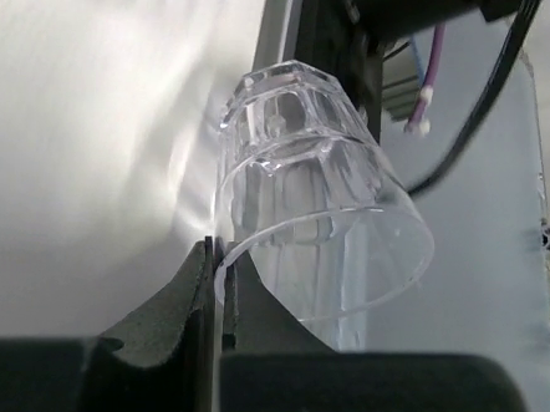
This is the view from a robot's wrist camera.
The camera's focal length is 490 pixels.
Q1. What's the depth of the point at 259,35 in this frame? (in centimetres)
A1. 22.0

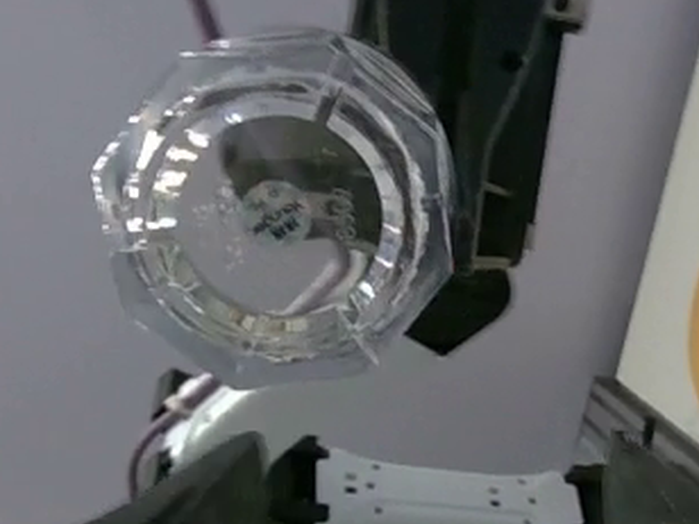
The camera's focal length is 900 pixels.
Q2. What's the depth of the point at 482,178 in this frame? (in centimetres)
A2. 25.6

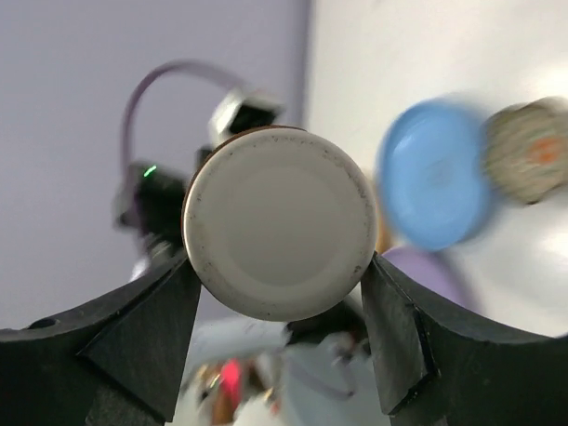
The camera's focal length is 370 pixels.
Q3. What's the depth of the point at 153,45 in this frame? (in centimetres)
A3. 73.4

